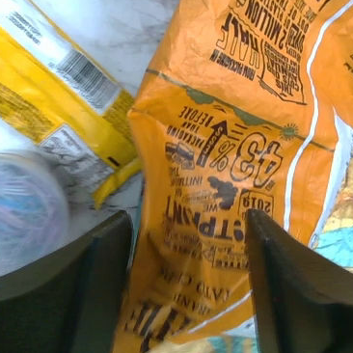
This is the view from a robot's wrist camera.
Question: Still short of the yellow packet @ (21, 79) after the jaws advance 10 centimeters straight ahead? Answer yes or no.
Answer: no

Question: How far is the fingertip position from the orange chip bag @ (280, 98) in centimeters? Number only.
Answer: 7.1

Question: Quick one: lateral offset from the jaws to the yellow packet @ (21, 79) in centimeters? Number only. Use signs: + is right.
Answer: -8.1

